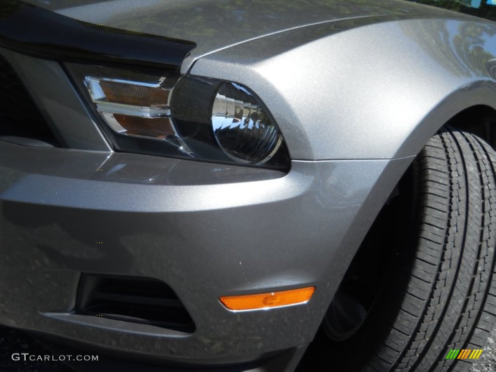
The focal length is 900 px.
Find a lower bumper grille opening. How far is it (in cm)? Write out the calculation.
Location: (132, 301)
Edges: (78, 289), (192, 319)
Span in the image = √((192 − 78)² + (319 − 289)²) = 118 px
Real span ≈ 21.6 cm
Distance = focal length × real span / span in the image = 900 × 21.6 / 118 = 164.7 cm
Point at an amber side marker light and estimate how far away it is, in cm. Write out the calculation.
Location: (268, 300)
Edges: (223, 303), (312, 293)
Span in the image = √((312 − 223)² + (303 − 293)²) = 90 px
Real span ≈ 15.9 cm
Distance = focal length × real span / span in the image = 900 × 15.9 / 90 = 159.0 cm
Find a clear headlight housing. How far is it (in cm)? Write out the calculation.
Location: (180, 117)
Edges: (75, 83), (284, 143)
Span in the image = √((284 − 75)² + (143 − 83)²) = 217 px
Real span ≈ 38.6 cm
Distance = focal length × real span / span in the image = 900 × 38.6 / 217 = 160.1 cm
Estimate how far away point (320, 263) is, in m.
1.592
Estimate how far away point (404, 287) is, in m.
1.760
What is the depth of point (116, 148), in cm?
162.4
